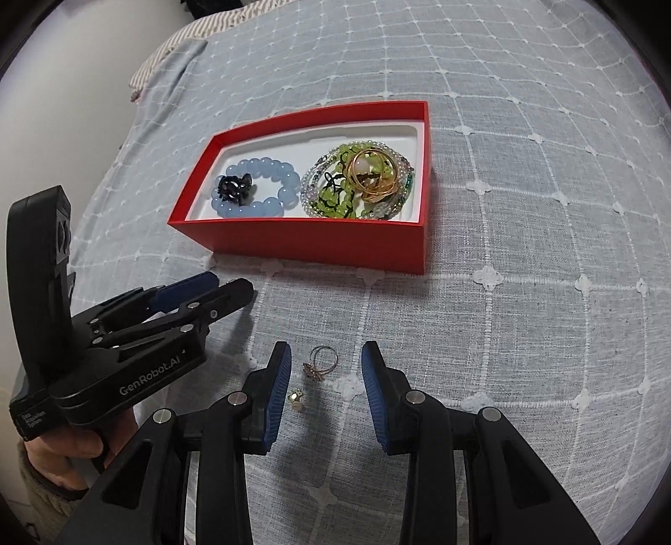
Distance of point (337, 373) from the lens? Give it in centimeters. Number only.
14.1
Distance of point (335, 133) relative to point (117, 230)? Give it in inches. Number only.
16.7
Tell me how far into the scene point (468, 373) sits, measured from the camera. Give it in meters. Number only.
0.114
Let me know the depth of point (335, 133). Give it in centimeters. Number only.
15.6
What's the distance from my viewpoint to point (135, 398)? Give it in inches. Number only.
3.2
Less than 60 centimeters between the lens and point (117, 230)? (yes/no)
Yes.
